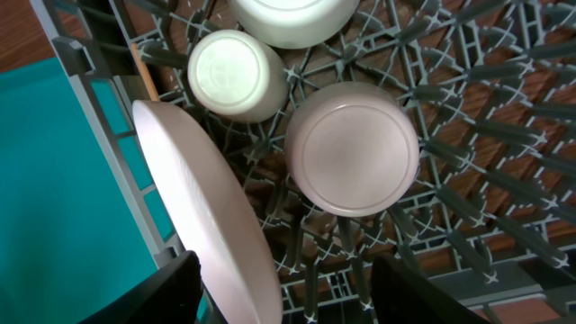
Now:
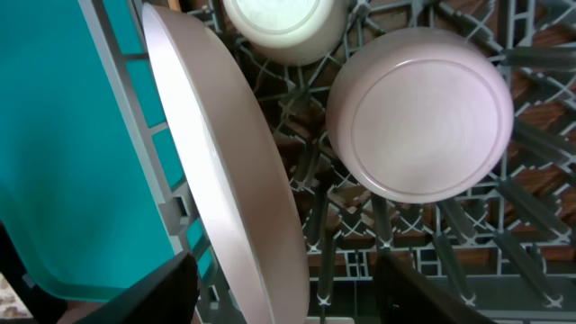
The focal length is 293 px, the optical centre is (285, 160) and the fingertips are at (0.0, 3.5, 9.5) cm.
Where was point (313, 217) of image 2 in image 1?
[290, 247]
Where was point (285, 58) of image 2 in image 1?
[245, 118]
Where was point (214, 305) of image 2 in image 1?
out of view
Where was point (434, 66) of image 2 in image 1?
[351, 110]
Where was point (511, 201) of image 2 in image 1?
[446, 202]
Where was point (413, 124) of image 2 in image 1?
[348, 154]
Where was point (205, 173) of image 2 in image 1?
[191, 221]
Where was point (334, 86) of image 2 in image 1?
[287, 135]
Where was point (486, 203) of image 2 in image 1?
[431, 209]
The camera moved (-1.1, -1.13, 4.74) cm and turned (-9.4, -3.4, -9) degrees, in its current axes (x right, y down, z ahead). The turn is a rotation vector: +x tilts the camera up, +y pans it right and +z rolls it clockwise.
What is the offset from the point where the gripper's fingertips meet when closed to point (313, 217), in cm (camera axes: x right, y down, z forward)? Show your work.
Same point in image 1: (290, 247)
Lens distortion: small
Corrected for the turn = (290, 247) rotated by (9.4, 3.4, 9) degrees = (297, 198)
Parallax in y = 198 - 217 = -19 px
Pixels from centre = 198 - 160 = 38 px
Depth = (focal length × move down - pixels from centre × move ahead) / parallax = (293 × (-1.13) - 38 × 4.74) / (-19) = (-331.09 - 180.12) / (-19) = -511.21 / (-19) = 26.9 cm
Right of the camera = (x - centre x) × depth / focal length = (313 - 285) × 26.9 / 293 = 2.6 cm
Down from the camera = (y - centre y) × depth / focal length = (217 - 160) × 26.9 / 293 = 5.2 cm
Offset = (right, down, depth) - fingertips = (2.6, 5.2, 26.9) - (0.0, 3.5, 9.5) = (2.6, 1.7, 17.4) cm
Would closing now pinch that exact spot? no
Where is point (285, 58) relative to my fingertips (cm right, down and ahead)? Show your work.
Same point in image 1: (245, 118)
Lens distortion: small
Corrected for the turn = (245, 118) rotated by (9.4, 3.4, 9) degrees = (272, 63)
Parallax in x = 272 - 285 = -13 px
Pixels from centre = 272 - 285 = -13 px
Depth = (focal length × move right - pixels from centre × move ahead) / parallax = (293 × (-1.1) - (-13) × 4.74) / (-13) = (-322.3 - (-61.62)) / (-13) = -260.68 / (-13) = 20.1 cm
Right of the camera = (x - centre x) × depth / focal length = (285 - 285) × 20.1 / 293 = 0.0 cm
Down from the camera = (y - centre y) × depth / focal length = (58 - 160) × 20.1 / 293 = -7.0 cm
Offset = (right, down, depth) - fingertips = (0.0, -7.0, 20.1) - (0.0, 3.5, 9.5) = (0.0, -10.5, 10.6) cm
Would closing now pinch that exact spot? no
